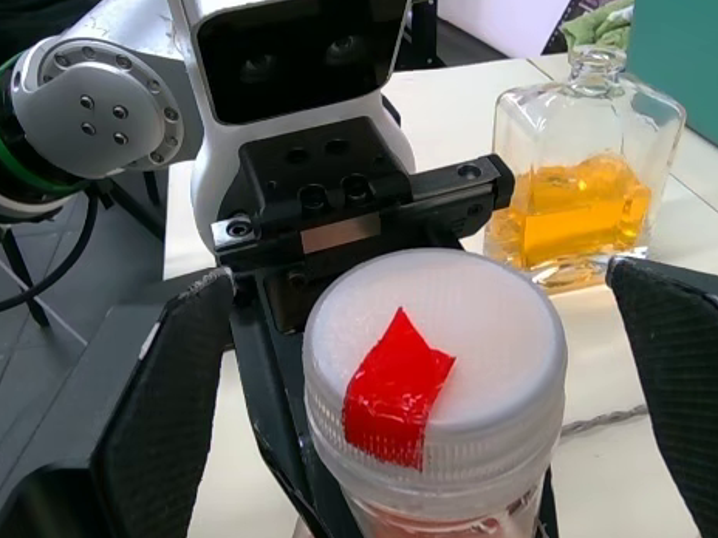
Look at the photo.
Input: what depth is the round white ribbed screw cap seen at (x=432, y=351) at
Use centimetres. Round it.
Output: 8cm
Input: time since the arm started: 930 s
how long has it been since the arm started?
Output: 930 seconds
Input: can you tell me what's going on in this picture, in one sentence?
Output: a plastic jar with a white lid and a piece of red tape sits between black gripper fingers, with a white and black robot arm and a glass bottle of orange liquid on a pale table behind it.
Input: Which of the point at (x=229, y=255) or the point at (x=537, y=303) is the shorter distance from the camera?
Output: the point at (x=537, y=303)
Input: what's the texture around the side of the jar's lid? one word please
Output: ribbed
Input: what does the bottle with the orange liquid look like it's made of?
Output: it looks like it's made of clear glass.
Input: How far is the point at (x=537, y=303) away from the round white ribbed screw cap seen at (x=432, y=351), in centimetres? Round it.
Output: 2cm
